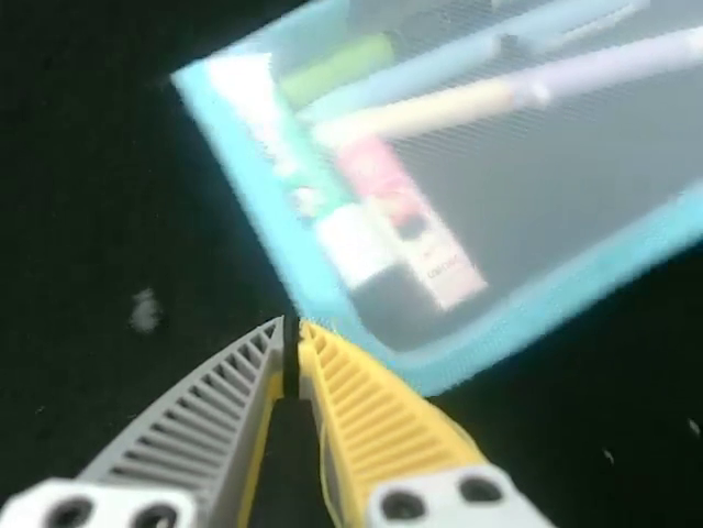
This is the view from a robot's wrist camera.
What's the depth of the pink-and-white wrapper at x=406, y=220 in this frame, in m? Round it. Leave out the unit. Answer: 0.15
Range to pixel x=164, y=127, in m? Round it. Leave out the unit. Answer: 0.18
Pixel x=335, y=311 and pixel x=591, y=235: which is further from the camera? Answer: pixel x=591, y=235
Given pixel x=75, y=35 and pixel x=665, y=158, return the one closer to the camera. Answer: pixel x=665, y=158
